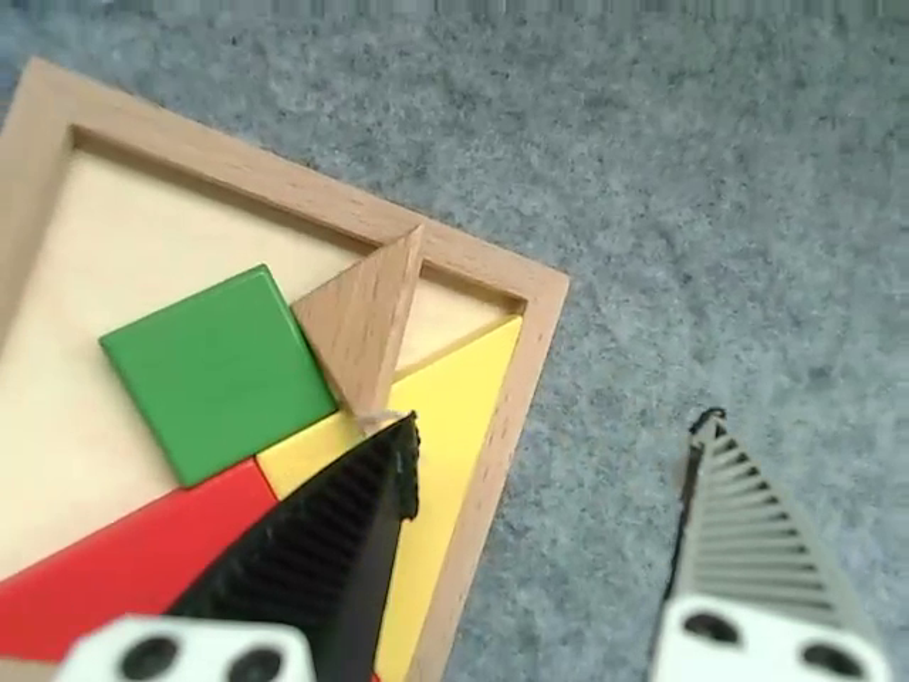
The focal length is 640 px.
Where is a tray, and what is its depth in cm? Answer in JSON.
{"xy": [215, 159], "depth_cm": 13.1}
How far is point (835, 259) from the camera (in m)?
0.198
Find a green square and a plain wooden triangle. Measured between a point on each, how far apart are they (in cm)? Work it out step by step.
Green square: at (220, 372), depth: about 13.1 cm
Plain wooden triangle: at (362, 320), depth: about 13.1 cm
Gap across the image: about 3.1 cm
Depth gap = 13.1 - 13.1 = 0.0 cm
Straight-line distance = sqrt(gap across the image^2 + depth gap^2) = sqrt(3.1^2 + 0.0^2) = 3.1 cm
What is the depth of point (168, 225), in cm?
13.5
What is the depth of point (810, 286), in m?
0.195
